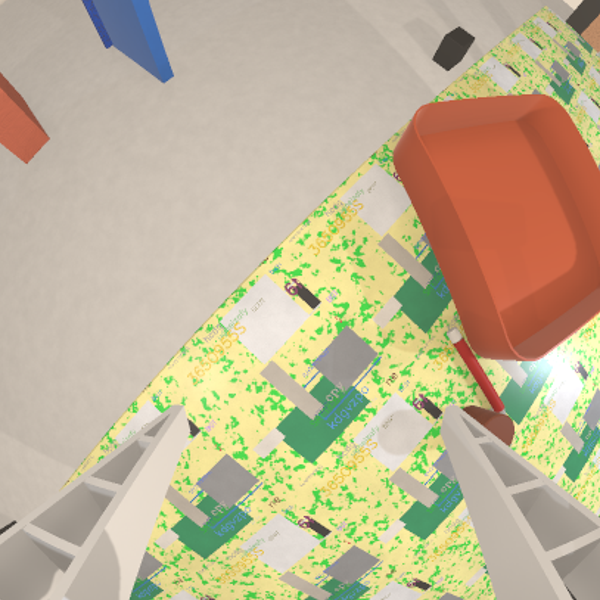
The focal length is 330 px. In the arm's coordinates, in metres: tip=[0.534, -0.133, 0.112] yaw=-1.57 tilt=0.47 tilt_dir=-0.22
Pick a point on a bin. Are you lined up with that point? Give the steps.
Bin: pixel (515, 220)
Going straight down, the gripper lands at: (293, 367)
Offset right in the image: about 0.268 m
Offset up in the image: about 0.161 m
Image right, in the arm's axes = (cos(yaw), sin(yaw)) = (cos(-1.57), sin(-1.57)) = (0.001, -1.000)
Image up, in the arm's axes = (-sin(yaw), cos(yaw)) = (1.000, 0.001)
Move = offset right * image right + offset up * image up = 0.268 * (0.001, -1.000) + 0.161 * (1.000, 0.001) = (0.161, -0.268) m
New position = tip + move = (0.534, -0.133) + (0.161, -0.268) = (0.695, -0.401) m
Distance to move = sqrt(0.161^2 + (-0.268)^2) = 0.313 m
Lined up (within 0.02 m)? 0.313 >= 0.02, so no
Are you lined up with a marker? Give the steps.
Marker: pixel (476, 370)
Going straight down, the gripper lands at: (293, 367)
Offset right in the image: about 0.188 m
Offset up in the image: about -0.011 m
Image right, in the arm's axes = (cos(yaw), sin(yaw)) = (cos(-1.57), sin(-1.57)) = (0.001, -1.000)
Image up, in the arm's axes = (-sin(yaw), cos(yaw)) = (1.000, 0.001)
Move = offset right * image right + offset up * image up = 0.188 * (0.001, -1.000) + (-0.011) * (1.000, 0.001) = (-0.011, -0.188) m
New position = tip + move = (0.534, -0.133) + (-0.011, -0.188) = (0.523, -0.321) m
Distance to move = sqrt((-0.011)^2 + (-0.188)^2) = 0.188 m
Lined up (within 0.02 m)? 0.188 >= 0.02, so no
